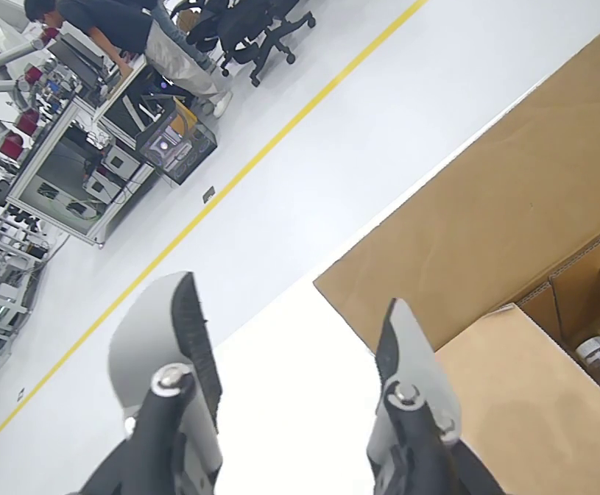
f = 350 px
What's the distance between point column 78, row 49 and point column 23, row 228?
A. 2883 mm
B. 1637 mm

A

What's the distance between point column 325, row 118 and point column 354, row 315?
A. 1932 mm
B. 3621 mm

A

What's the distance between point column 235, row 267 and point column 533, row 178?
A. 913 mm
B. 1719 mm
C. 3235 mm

B

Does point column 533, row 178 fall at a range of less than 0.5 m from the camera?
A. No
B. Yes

B

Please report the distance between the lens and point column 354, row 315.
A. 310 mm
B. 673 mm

A

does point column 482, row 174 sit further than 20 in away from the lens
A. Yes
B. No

B

